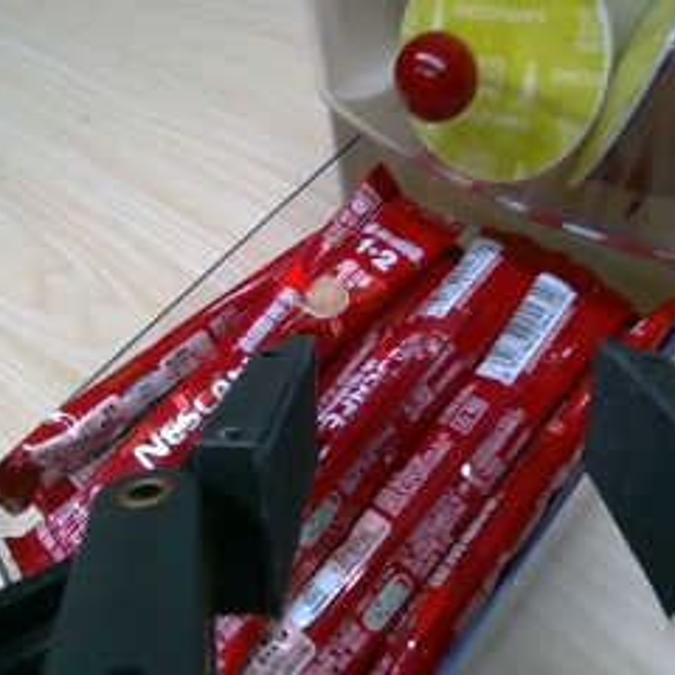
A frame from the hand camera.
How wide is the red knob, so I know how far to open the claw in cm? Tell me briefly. It measures about 1.6 cm.
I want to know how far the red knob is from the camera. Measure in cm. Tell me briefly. It's roughly 12.1 cm from the lens.
